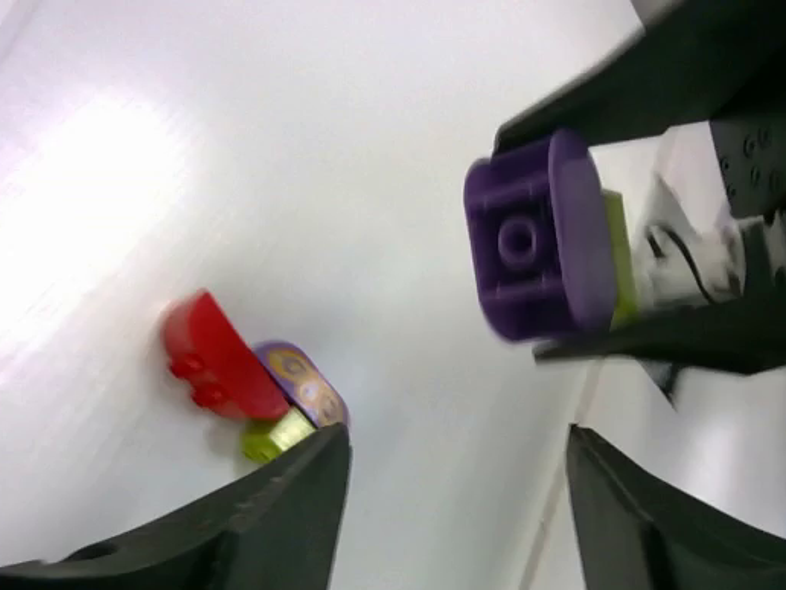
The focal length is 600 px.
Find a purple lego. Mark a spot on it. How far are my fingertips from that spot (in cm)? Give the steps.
Where the fingertips would meet: at (455, 441), depth ≈ 14.9 cm
Purple lego: at (532, 198), depth ≈ 17.6 cm
Ahead = object depth - fingertip depth = 17.6 - 14.9 = 2.7 cm
Right of the fingertips ≈ 2.1 cm
Down from the fingertips ≈ -6.8 cm
Straight-line distance = √(ahead² + right² + down²) = √(2.7² + 2.1² + (-6.8)²) = 7.6 cm
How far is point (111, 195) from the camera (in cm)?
24.8
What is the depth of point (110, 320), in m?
0.244
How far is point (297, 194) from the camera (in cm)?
31.2
